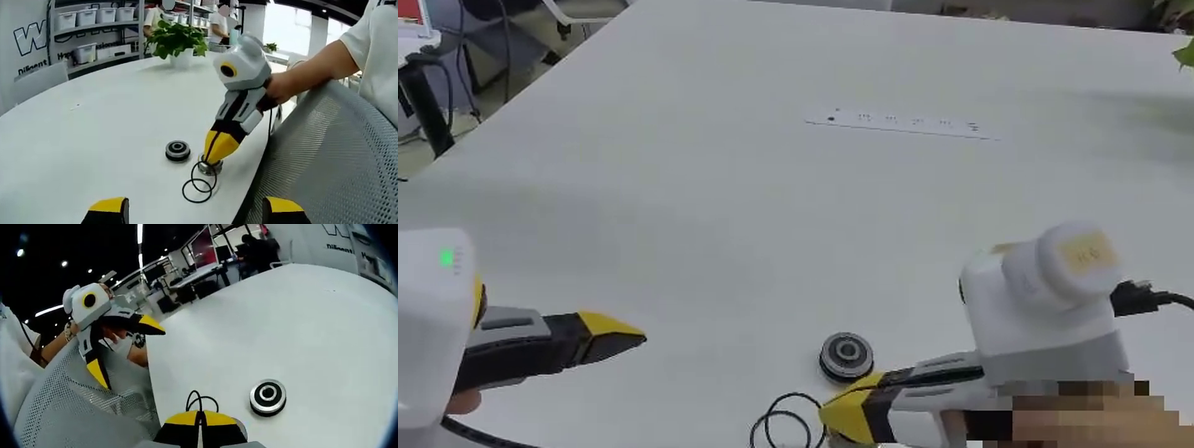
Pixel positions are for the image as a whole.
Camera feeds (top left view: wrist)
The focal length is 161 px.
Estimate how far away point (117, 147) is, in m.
0.291
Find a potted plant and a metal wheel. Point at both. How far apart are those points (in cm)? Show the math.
Potted plant: at (177, 39), depth ≈ 80.3 cm
Metal wheel: at (177, 150), depth ≈ 27.0 cm
Difference across the image ≈ 54.4 cm
Depth difference = 80.3 - 27.0 = 53.3 cm
Total distance = √(difference across the image² + depth difference²) = √(54.4² + 53.3²) = 76.2 cm
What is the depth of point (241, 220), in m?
0.192
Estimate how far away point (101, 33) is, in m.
2.031
